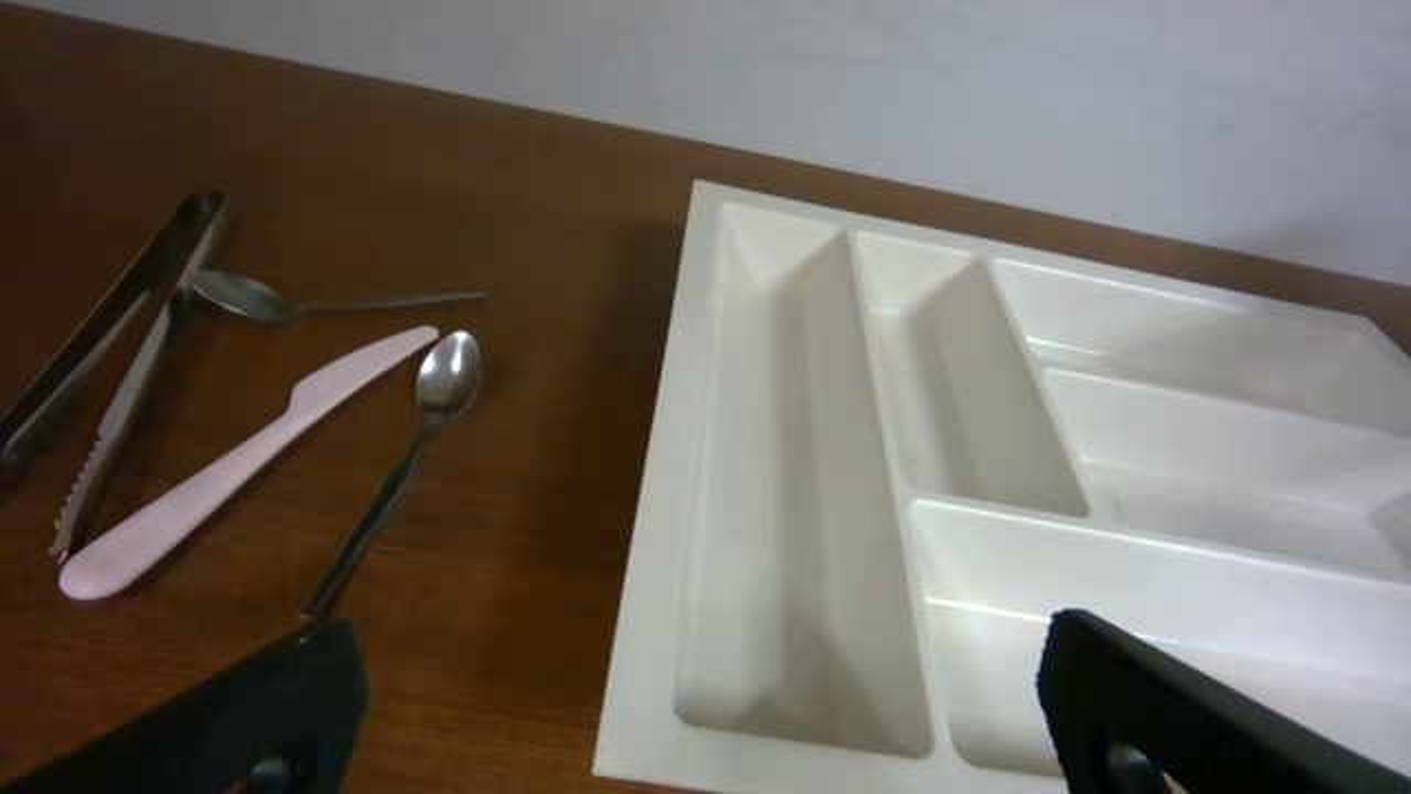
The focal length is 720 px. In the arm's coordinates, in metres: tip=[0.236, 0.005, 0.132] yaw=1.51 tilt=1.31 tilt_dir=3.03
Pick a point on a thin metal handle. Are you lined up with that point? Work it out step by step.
Thin metal handle: at (393, 486)
Going straight down, the gripper lands: below the image
Error right in the image ≈ -0.097 m
Error up in the image ≈ 0.136 m
Image right, in the arm's axes = (cos(yaw), sin(yaw)) = (cos(1.51), sin(1.51)) = (0.061, 0.998)
Image up, in the arm's axes = (-sin(yaw), cos(yaw)) = (-0.998, 0.061)
Move = error right * image right + error up * image up = -0.097 * (0.061, 0.998) + 0.136 * (-0.998, 0.061) = (-0.142, -0.089) m
New position = tip + move = (0.236, 0.005) + (-0.142, -0.089) = (0.094, -0.084) m
Length of the move = sqrt((-0.142)^2 + (-0.089)^2) = 0.168 m
Lined up (within 0.02 m)? 0.168 >= 0.02, so no
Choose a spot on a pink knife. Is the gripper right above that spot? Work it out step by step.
Pink knife: at (124, 552)
Going straight down, the gripper lands: below the image
Error right in the image ≈ -0.168 m
Error up in the image ≈ 0.090 m
Image right, in the arm's axes = (cos(yaw), sin(yaw)) = (cos(1.51), sin(1.51)) = (0.061, 0.998)
Image up, in the arm's axes = (-sin(yaw), cos(yaw)) = (-0.998, 0.061)
Move = error right * image right + error up * image up = -0.168 * (0.061, 0.998) + 0.090 * (-0.998, 0.061) = (-0.100, -0.162) m
New position = tip + move = (0.236, 0.005) + (-0.100, -0.162) = (0.136, -0.157) m
Length of the move = sqrt((-0.100)^2 + (-0.162)^2) = 0.190 m
Lined up (within 0.02 m)? 0.190 >= 0.02, so no
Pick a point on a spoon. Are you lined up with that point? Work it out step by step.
Spoon: at (448, 378)
Going straight down, the gripper lands: below the image
Error right in the image ≈ -0.089 m
Error up in the image ≈ 0.186 m
Image right, in the arm's axes = (cos(yaw), sin(yaw)) = (cos(1.51), sin(1.51)) = (0.061, 0.998)
Image up, in the arm's axes = (-sin(yaw), cos(yaw)) = (-0.998, 0.061)
Move = error right * image right + error up * image up = -0.089 * (0.061, 0.998) + 0.186 * (-0.998, 0.061) = (-0.191, -0.077) m
New position = tip + move = (0.236, 0.005) + (-0.191, -0.077) = (0.045, -0.072) m
Length of the move = sqrt((-0.191)^2 + (-0.077)^2) = 0.206 m
Lined up (within 0.02 m)? 0.206 >= 0.02, so no
